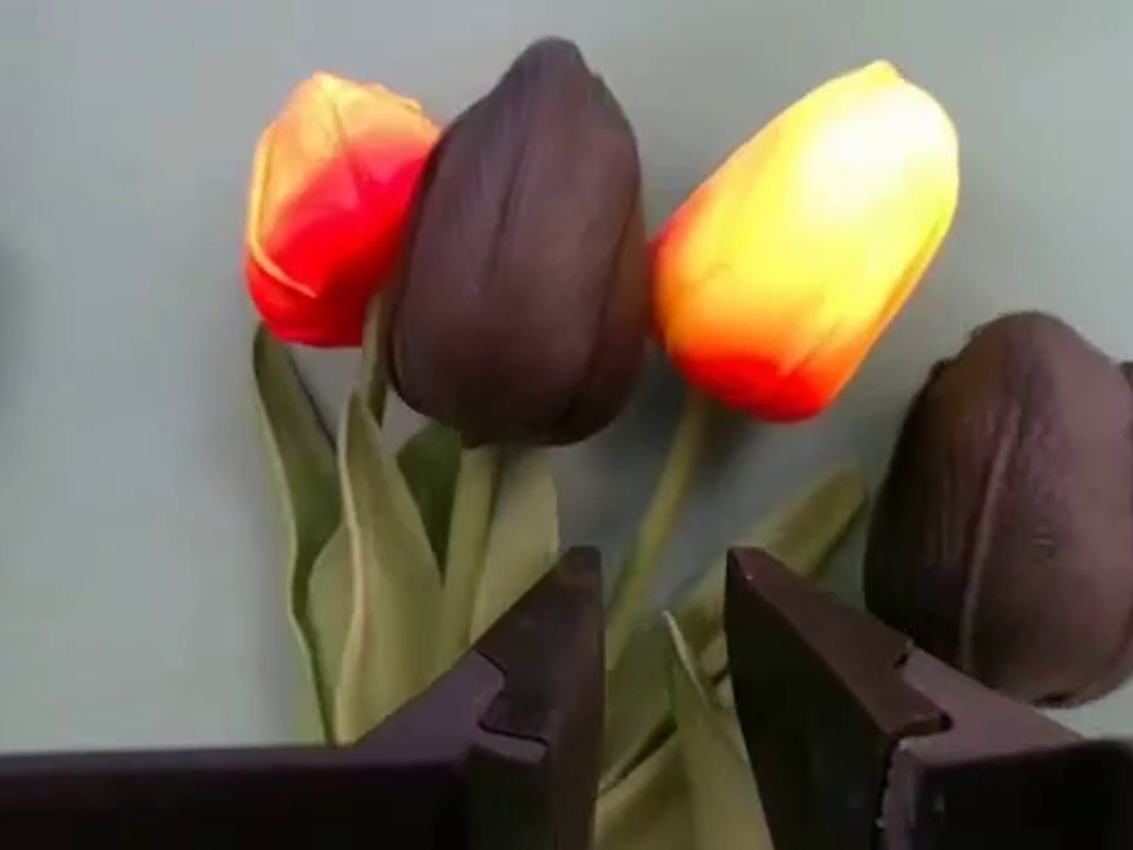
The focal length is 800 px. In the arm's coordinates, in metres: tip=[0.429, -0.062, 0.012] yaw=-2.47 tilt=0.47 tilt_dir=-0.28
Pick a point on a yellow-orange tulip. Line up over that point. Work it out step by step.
Yellow-orange tulip: at (799, 245)
Where the gripper would land: (699, 566)
Error right in the picture ≈ 0.016 m
Error up in the picture ≈ 0.041 m
Picture right, in the arm's axes = (cos(yaw), sin(yaw)) = (cos(-2.47), sin(-2.47)) = (-0.783, -0.622)
Picture up, in the arm's axes = (-sin(yaw), cos(yaw)) = (0.622, -0.783)
Move = error right × picture right + error up × picture up = 0.016 × (-0.783, -0.622) + 0.041 × (0.622, -0.783) = (0.013, -0.042) m
Goal = tip + move = (0.429, -0.062) + (0.013, -0.042) = (0.442, -0.104) m
Length of the move = √(0.013² + (-0.042)²) = 0.044 m
Lined up already (within 0.02 m)? 0.044 ≥ 0.02, so no
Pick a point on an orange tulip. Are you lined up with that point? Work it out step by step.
Orange tulip: at (346, 146)
Where the gripper would land: (699, 566)
Error right in the picture ≈ -0.045 m
Error up in the picture ≈ 0.060 m
Picture right, in the arm's axes = (cos(yaw), sin(yaw)) = (cos(-2.47), sin(-2.47)) = (-0.783, -0.622)
Picture up, in the arm's axes = (-sin(yaw), cos(yaw)) = (0.622, -0.783)
Move = error right × picture right + error up × picture up = -0.045 × (-0.783, -0.622) + 0.060 × (0.622, -0.783) = (0.073, -0.019) m
Goal = tip + move = (0.429, -0.062) + (0.073, -0.019) = (0.502, -0.081) m
Length of the move = √(0.073² + (-0.019)²) = 0.075 m
Lined up (within 0.02 m)? 0.075 ≥ 0.02, so no
